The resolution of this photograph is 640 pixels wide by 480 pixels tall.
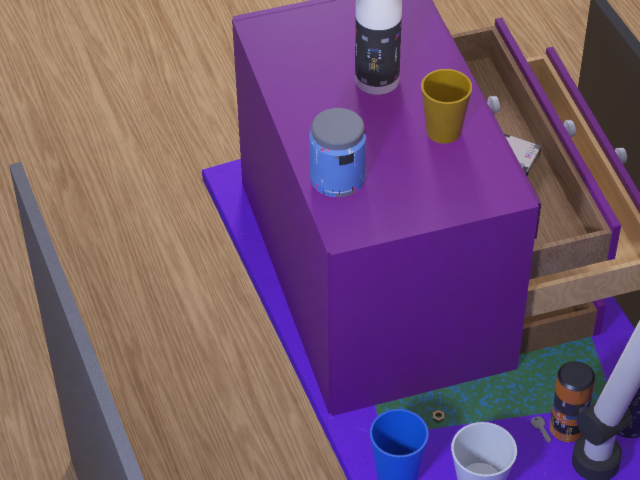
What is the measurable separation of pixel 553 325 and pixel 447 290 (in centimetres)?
25.0

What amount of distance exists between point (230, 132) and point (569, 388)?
1.701 m

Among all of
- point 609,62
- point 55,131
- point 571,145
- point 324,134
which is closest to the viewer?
point 324,134

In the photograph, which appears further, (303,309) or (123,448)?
(303,309)

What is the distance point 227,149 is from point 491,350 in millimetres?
1496

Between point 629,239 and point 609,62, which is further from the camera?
point 609,62

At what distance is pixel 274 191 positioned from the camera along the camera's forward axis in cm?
251.5

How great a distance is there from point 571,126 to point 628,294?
2.145ft

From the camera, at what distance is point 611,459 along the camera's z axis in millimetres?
2392

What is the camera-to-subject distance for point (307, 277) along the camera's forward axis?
240.8 cm

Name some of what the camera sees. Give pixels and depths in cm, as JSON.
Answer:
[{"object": "jar", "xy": [337, 152], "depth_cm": 222.1}]

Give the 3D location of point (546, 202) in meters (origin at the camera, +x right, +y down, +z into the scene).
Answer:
(0.340, -0.056, 2.515)

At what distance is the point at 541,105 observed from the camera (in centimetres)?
256.5

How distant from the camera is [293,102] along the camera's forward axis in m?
2.415

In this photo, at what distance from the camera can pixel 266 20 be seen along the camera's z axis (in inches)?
99.79

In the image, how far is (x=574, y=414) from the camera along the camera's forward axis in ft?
7.866

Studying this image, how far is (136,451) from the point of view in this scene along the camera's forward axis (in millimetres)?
3303

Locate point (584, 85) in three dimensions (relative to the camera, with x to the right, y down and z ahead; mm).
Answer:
(480, -280, 3039)
